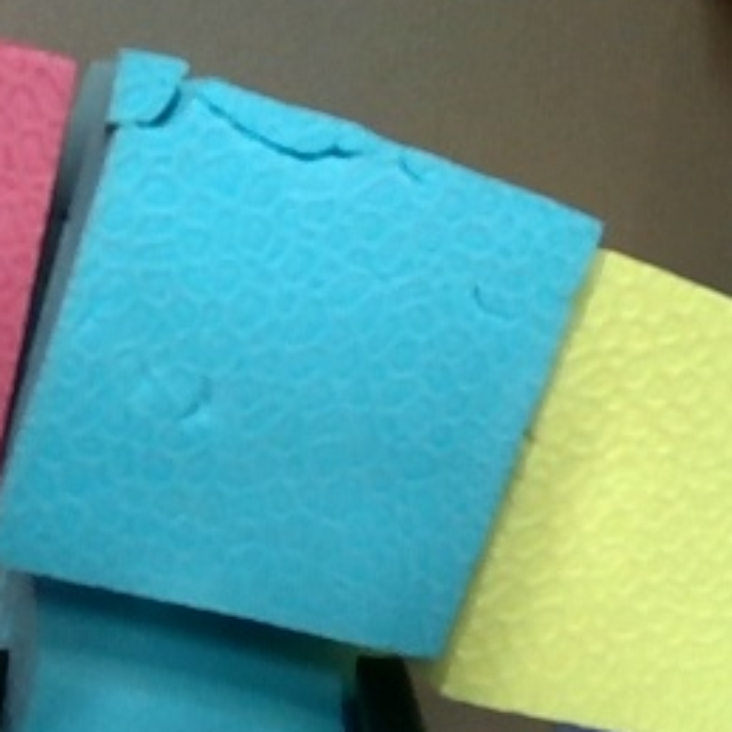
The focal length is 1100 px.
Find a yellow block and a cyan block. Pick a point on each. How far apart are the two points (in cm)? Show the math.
Yellow block: at (722, 464), depth: about 13.9 cm
Cyan block: at (312, 320), depth: about 12.4 cm
Gap in the image plane: about 5.6 cm
Depth gap = 13.9 - 12.4 = 1.5 cm
Total distance = sqrt(gap in the image plane^2 + depth gap^2) = sqrt(5.6^2 + 1.5^2) = 5.8 cm
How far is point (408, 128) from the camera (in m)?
0.187
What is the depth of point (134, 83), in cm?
11.5
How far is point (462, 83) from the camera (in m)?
0.187
